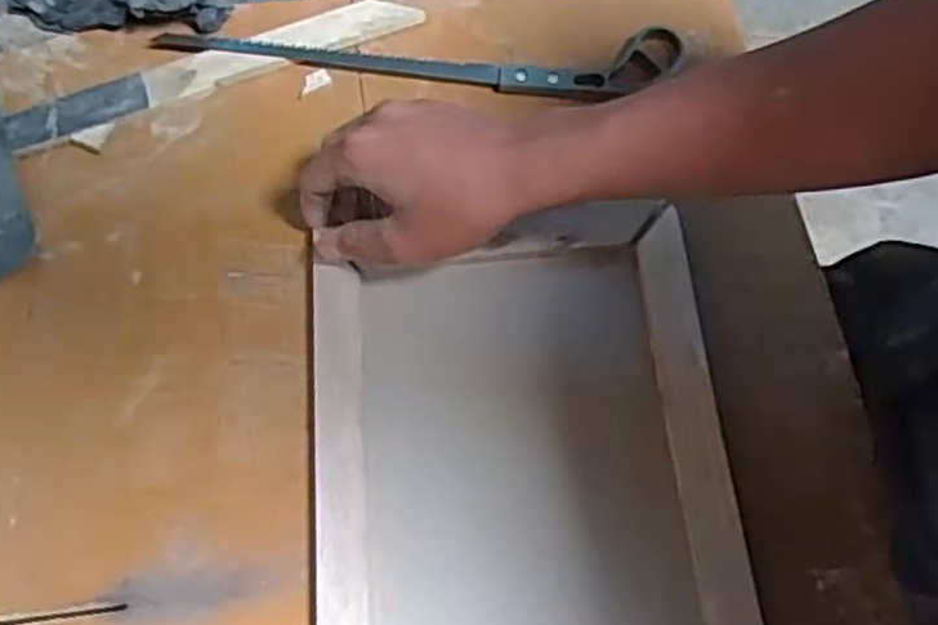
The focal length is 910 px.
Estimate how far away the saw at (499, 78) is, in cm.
57.0
